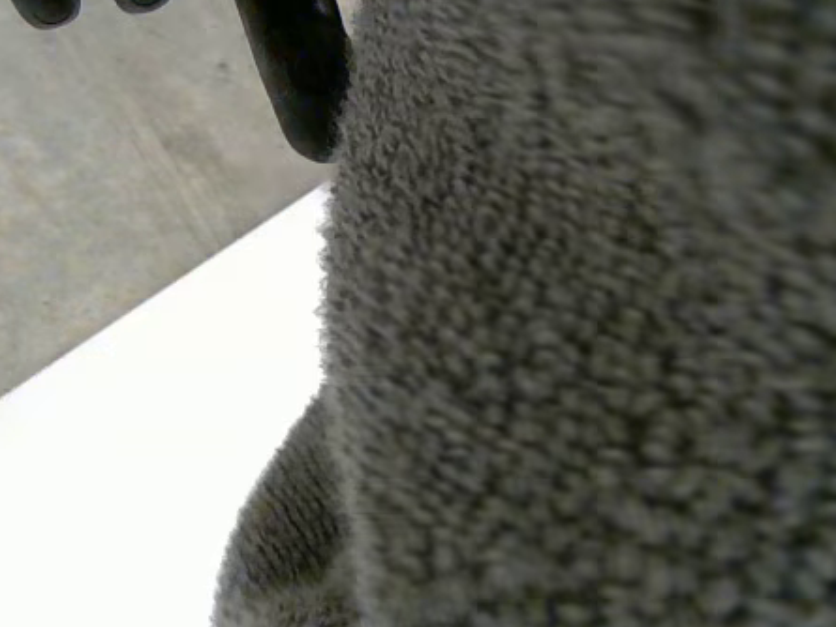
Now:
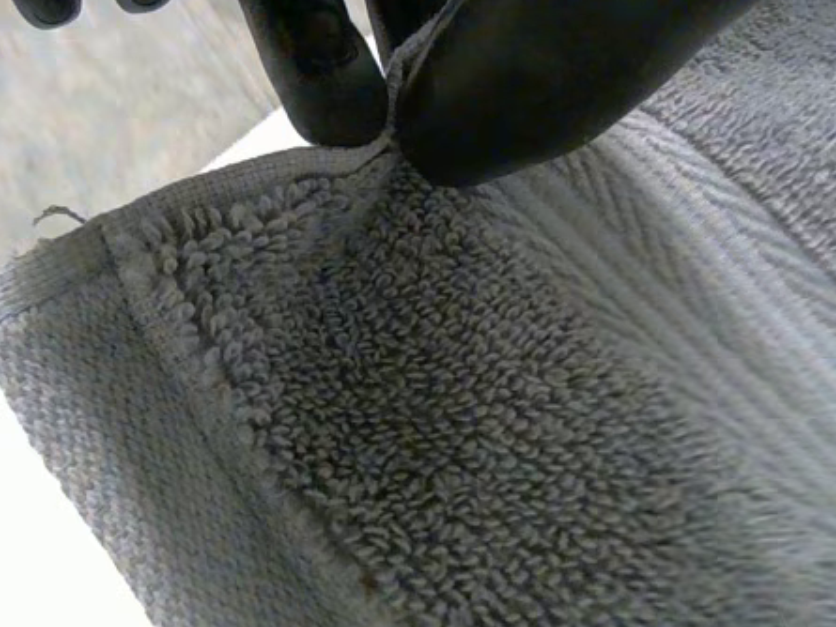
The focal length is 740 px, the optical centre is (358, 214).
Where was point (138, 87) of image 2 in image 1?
[78, 221]
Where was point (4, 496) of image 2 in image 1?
out of view
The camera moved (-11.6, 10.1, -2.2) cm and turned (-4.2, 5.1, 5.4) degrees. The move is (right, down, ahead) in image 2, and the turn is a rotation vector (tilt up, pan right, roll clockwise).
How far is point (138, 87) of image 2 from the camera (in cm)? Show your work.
Match in image 1: (78, 221)
Lens distortion: small
With the camera's turn undone = (78, 221) rotated by (4.2, -5.1, -5.4) degrees = (-1, 197)
Shift in x = -1 - 138 = -139 px
Pixels from centre = -1 - 358 = -359 px
Depth = (focal length × move right - pixels from centre × move ahead) / shift = (740 × (-11.6) - (-359) × (-2.2)) / (-139) = (-8584 - 789.8) / (-139) = -9373.8 / (-139) = 67.4 cm
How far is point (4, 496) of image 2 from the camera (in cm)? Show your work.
Match in image 1: out of view, so can't triangulate
Depth by eye ≈ 40.6 cm
